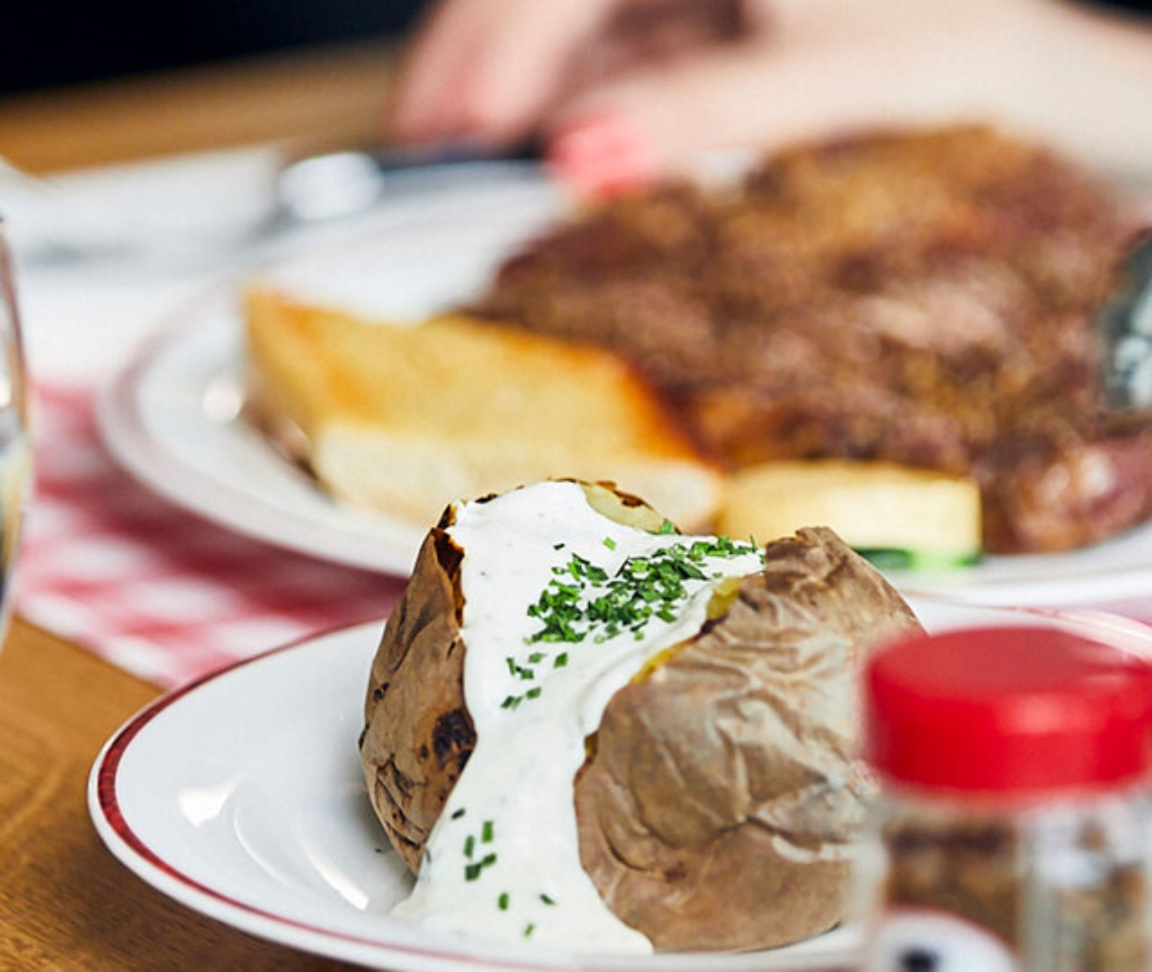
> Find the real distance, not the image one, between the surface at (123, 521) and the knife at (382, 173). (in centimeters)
29.8 centimeters.
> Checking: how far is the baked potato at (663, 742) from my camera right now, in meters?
0.455 meters.
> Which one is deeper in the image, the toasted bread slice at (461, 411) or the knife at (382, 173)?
The knife.
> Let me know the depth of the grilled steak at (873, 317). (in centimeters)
75.5 centimeters.
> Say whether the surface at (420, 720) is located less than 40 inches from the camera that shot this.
Yes.
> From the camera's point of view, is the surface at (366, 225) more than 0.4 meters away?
Yes.
